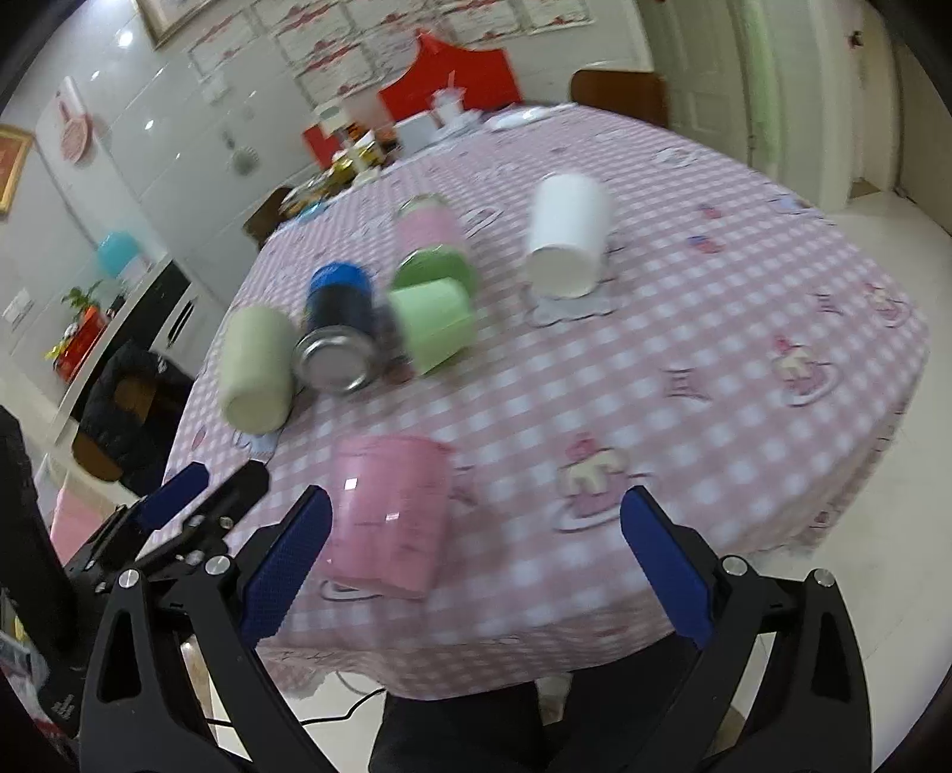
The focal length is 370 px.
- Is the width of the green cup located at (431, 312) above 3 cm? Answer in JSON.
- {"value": true}
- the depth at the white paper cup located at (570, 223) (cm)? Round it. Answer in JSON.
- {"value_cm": 23}
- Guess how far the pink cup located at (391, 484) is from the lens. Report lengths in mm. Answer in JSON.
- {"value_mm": 148}
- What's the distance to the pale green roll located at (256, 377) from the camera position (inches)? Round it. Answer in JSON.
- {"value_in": 10}
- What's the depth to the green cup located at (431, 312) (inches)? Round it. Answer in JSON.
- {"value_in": 9}
